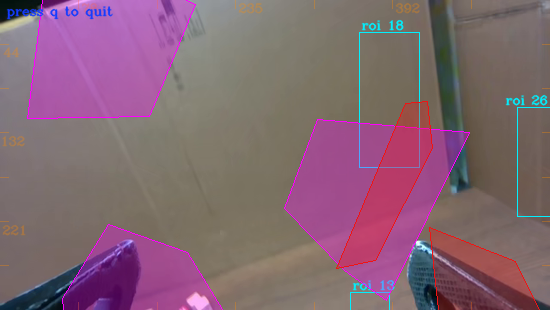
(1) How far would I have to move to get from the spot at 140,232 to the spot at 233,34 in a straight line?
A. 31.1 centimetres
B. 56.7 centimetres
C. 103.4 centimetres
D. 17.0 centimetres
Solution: B
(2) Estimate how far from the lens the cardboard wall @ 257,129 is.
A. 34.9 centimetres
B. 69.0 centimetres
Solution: B
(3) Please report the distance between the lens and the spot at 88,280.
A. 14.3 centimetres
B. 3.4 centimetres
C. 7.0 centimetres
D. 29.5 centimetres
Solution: C
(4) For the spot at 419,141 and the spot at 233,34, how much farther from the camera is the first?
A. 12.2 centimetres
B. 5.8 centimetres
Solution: A
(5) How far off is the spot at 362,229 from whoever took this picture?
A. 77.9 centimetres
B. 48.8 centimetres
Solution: A
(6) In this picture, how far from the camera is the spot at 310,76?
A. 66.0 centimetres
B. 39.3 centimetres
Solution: A
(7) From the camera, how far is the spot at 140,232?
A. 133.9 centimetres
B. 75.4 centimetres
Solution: B
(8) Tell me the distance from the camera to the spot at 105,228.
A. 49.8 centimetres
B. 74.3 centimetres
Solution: B
